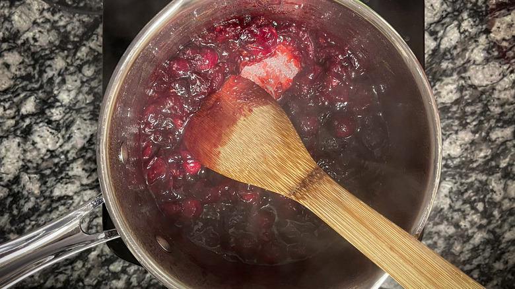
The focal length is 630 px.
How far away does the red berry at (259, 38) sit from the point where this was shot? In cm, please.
35.9 cm
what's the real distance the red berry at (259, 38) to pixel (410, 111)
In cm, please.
9.4 cm
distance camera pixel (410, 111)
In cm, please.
33.7 cm
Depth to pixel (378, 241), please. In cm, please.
30.4 cm
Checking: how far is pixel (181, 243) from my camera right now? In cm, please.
36.0 cm
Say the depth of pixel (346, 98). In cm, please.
36.0 cm
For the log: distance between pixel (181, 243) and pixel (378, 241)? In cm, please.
11.7 cm
